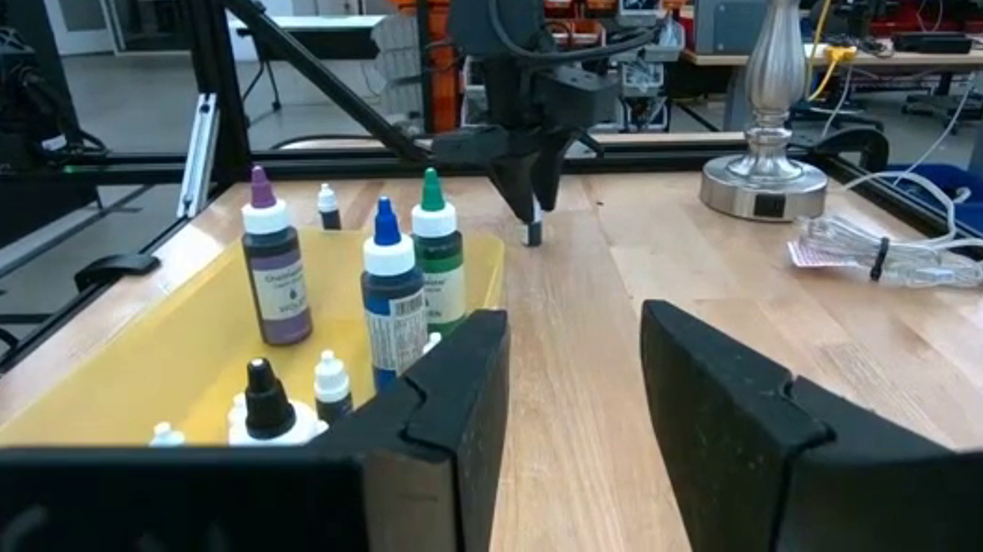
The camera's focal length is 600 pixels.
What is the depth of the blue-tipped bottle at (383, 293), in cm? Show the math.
Actual span ≈ 3.3 cm
Edges: (362, 296), (423, 289)
Span in the image = √((423 - 362)² + (296 - 289)²) = 61 px
Distance = focal length · actual span / span in the image = 600 · 3.3 / 61 = 32.5 cm
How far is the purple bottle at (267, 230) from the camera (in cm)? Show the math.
Actual span ≈ 11.9 cm
Edges: (255, 166), (290, 343)
Span in the image = √((290 - 255)² + (343 - 166)²) = 180 px
Distance = focal length · actual span / span in the image = 600 · 11.9 / 180 = 39.7 cm
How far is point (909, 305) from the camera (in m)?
0.444
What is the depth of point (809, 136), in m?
0.757
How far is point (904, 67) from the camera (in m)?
2.230
